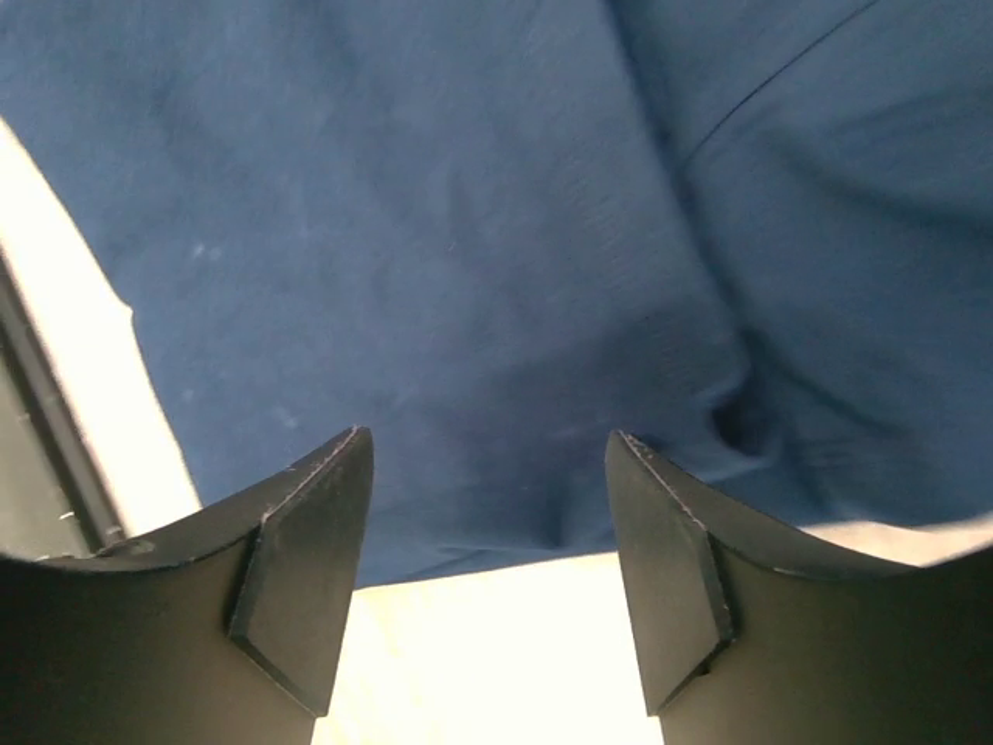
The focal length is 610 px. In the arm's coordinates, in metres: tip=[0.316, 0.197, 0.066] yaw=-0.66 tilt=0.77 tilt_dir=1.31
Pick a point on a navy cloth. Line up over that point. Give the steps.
Navy cloth: at (467, 233)
Going straight down, the gripper lands at: (533, 411)
Offset right in the image ~ -0.018 m
Offset up in the image ~ 0.053 m
Image right, in the arm's axes = (cos(yaw), sin(yaw)) = (cos(-0.66), sin(-0.66)) = (0.790, -0.613)
Image up, in the arm's axes = (-sin(yaw), cos(yaw)) = (0.613, 0.790)
Move = offset right * image right + offset up * image up = -0.018 * (0.790, -0.613) + 0.053 * (0.613, 0.790) = (0.018, 0.053) m
New position = tip + move = (0.316, 0.197) + (0.018, 0.053) = (0.334, 0.250) m
Distance to move = sqrt(0.018**2 + 0.053**2) = 0.056 m
Already lined up (within 0.02 m)? 0.056 >= 0.02, so no
